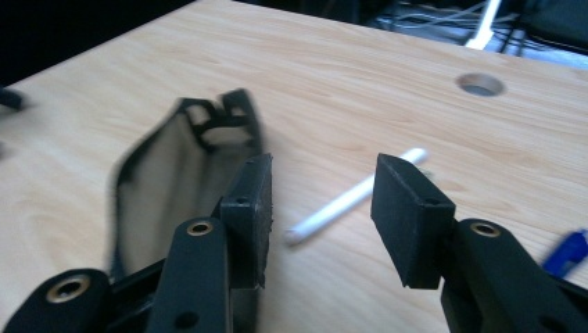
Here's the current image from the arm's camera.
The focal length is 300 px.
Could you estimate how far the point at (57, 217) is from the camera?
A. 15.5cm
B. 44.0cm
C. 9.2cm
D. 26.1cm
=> D
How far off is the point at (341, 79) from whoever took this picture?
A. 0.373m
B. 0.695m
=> A
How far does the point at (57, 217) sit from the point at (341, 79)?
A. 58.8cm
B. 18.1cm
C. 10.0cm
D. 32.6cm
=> D
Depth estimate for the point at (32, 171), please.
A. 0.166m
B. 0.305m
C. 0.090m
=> B
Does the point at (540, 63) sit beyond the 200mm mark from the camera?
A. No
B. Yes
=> B
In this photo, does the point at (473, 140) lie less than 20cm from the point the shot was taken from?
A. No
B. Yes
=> A
